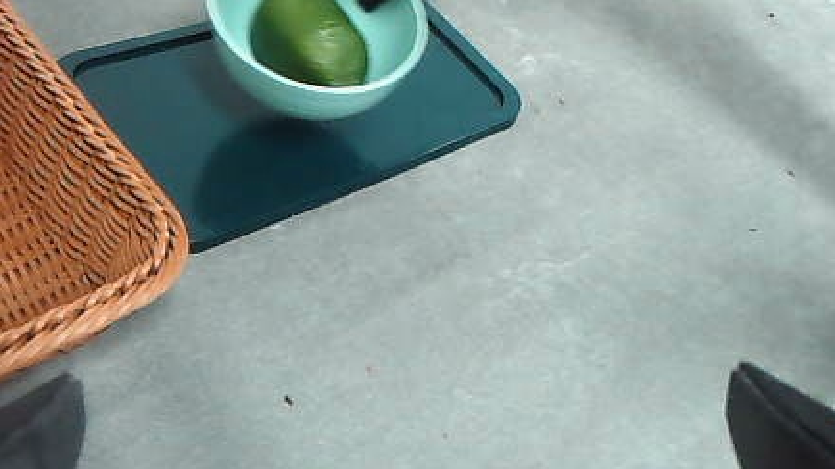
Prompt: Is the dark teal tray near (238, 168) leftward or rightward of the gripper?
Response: Left

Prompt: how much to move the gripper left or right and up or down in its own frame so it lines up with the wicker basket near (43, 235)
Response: Left 0.183 meters, then down 0.105 meters

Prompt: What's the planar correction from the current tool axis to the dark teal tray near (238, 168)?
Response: Left 0.100 meters, then down 0.096 meters

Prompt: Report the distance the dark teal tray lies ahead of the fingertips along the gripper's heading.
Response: 0.368 meters

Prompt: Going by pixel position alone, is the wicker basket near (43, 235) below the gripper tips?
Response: No

